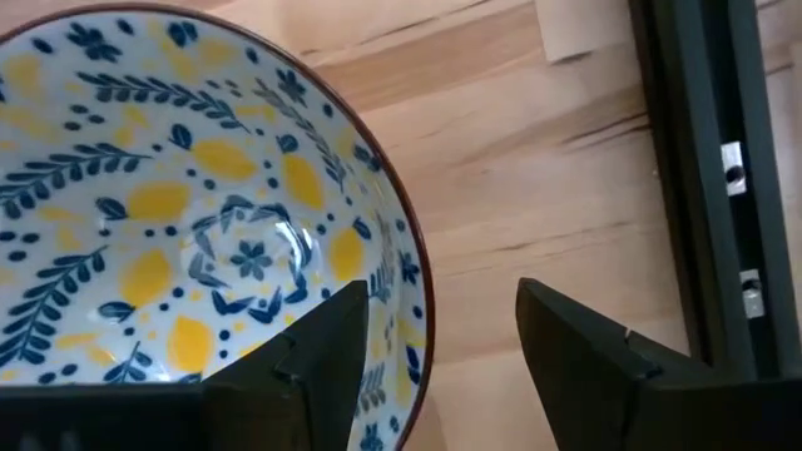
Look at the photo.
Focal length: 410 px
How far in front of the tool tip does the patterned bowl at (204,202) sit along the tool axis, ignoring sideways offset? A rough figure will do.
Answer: 3 cm
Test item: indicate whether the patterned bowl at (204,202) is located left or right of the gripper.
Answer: left
